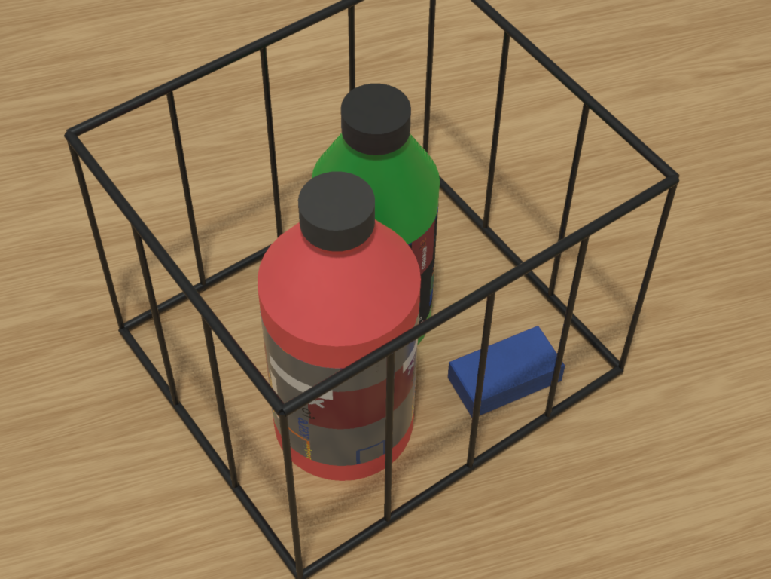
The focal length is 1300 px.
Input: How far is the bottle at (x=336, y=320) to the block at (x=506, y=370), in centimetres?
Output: Going straight from the bottle at (x=336, y=320) to the block at (x=506, y=370) covers 14.3 centimeters.
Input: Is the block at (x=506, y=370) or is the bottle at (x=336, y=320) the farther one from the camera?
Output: Looking at the block at (x=506, y=370) and the bottle at (x=336, y=320), the one further back is the block.
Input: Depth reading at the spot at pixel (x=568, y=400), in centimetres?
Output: The range from the camera to the spot at pixel (x=568, y=400) is 63.9 centimeters.
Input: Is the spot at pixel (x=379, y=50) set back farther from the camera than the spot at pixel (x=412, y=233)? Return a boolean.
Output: true
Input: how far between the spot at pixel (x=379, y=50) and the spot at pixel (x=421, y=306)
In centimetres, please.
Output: Taking depth into account, the spot at pixel (x=379, y=50) and the spot at pixel (x=421, y=306) are 21.7 centimeters apart.
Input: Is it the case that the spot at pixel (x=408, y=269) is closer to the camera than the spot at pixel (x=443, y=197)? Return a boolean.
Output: true
